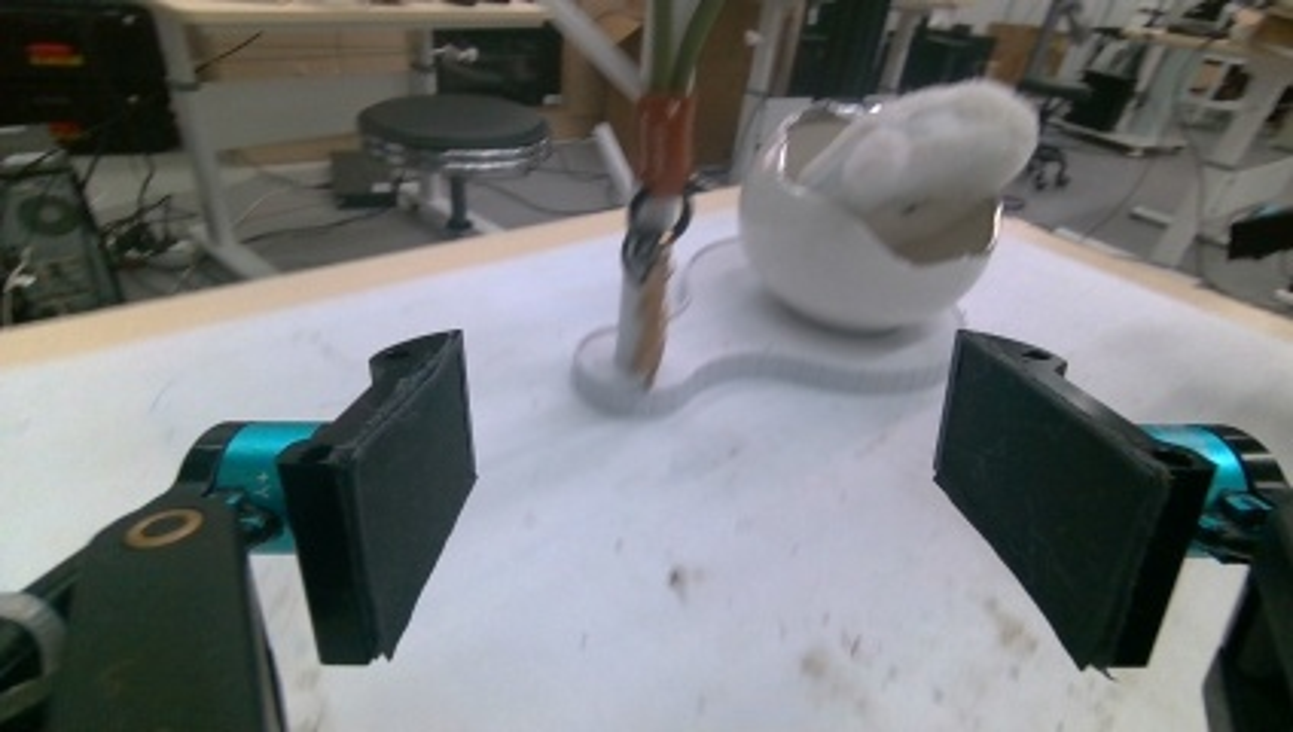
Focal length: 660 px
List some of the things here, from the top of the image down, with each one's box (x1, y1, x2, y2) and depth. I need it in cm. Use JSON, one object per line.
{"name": "white desk", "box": [152, 0, 546, 278], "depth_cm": 147.0}
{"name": "cardboard box", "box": [604, 0, 759, 165], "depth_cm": 235.4}
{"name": "cardboard box", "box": [988, 24, 1067, 85], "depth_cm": 374.4}
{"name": "white desk", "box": [1055, 27, 1244, 156], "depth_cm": 421.3}
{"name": "cardboard box", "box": [192, 30, 415, 165], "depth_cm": 159.6}
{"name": "white desk", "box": [1131, 34, 1293, 268], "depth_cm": 223.6}
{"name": "white fluffy object", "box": [799, 79, 1037, 238], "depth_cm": 28.9}
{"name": "black round stool", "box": [360, 95, 549, 235], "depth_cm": 100.1}
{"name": "white round bowl", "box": [738, 107, 1000, 332], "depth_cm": 32.0}
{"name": "white desk", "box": [0, 214, 1293, 732], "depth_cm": 23.9}

